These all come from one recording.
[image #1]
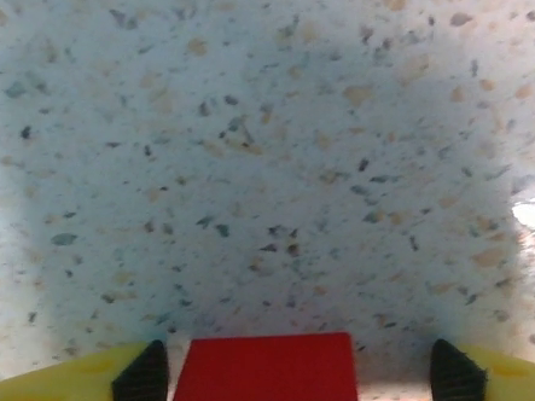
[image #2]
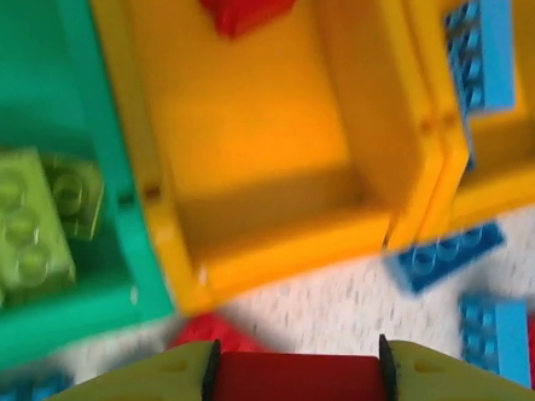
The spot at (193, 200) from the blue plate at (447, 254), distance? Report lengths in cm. 13.9cm
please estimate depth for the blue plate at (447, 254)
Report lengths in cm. 25.1cm
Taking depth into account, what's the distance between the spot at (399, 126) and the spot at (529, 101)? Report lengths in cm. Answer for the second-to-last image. 2.1cm
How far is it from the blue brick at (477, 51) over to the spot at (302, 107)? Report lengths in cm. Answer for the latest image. 9.9cm
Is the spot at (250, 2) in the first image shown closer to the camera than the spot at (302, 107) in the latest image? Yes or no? yes
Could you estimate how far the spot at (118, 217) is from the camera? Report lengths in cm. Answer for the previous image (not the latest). 8.5cm
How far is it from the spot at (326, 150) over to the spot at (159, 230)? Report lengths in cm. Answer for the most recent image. 12.0cm
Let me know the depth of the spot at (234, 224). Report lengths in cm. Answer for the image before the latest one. 8.4cm
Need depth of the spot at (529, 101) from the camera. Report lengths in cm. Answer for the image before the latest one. 7.2cm
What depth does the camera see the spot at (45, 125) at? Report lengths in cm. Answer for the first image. 8.0cm
